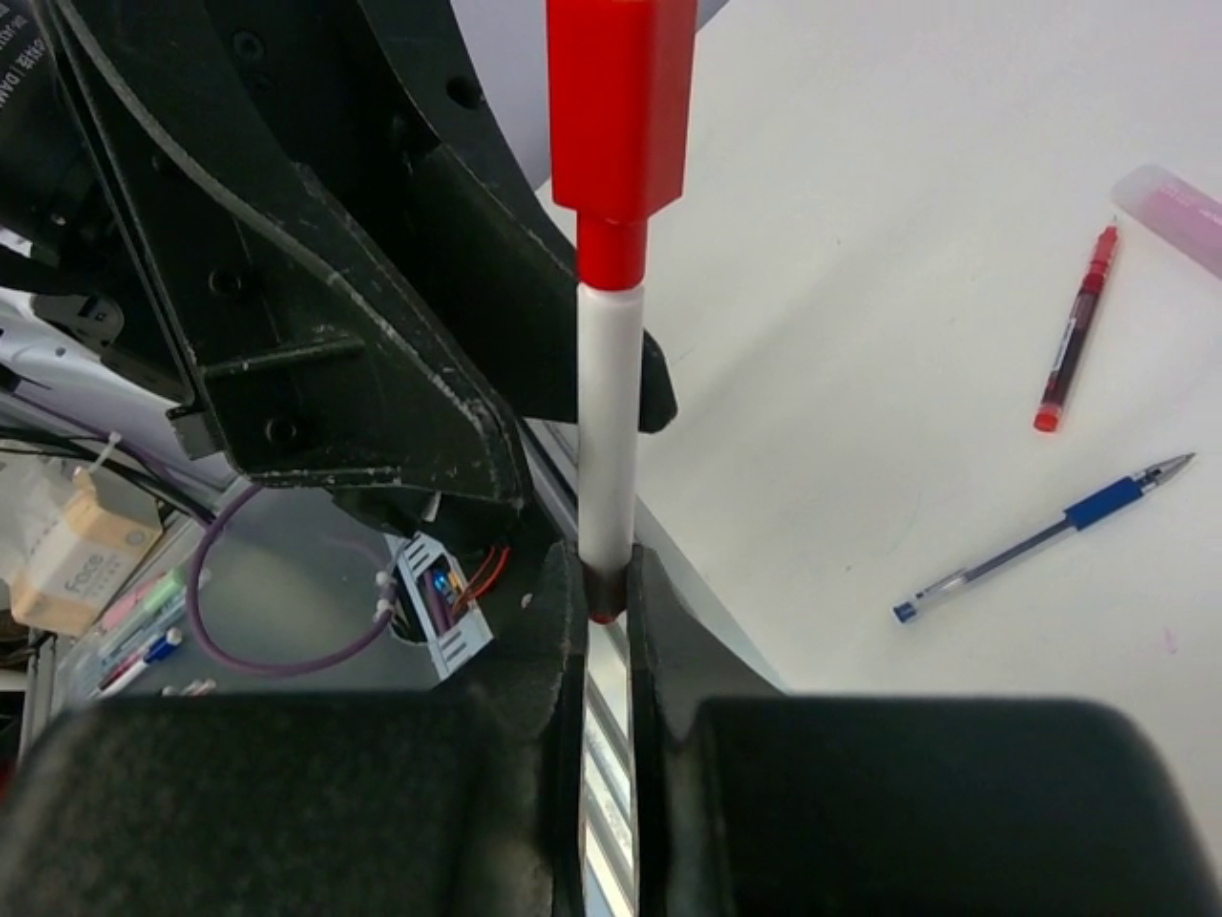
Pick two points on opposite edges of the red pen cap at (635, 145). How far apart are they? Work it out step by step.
True span ≈ 1.6 cm
Endpoints: (552, 145), (684, 145)
Apparent span = 684 - 552 = 132 px
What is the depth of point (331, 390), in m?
0.136
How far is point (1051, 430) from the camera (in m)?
0.345
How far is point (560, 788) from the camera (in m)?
0.074
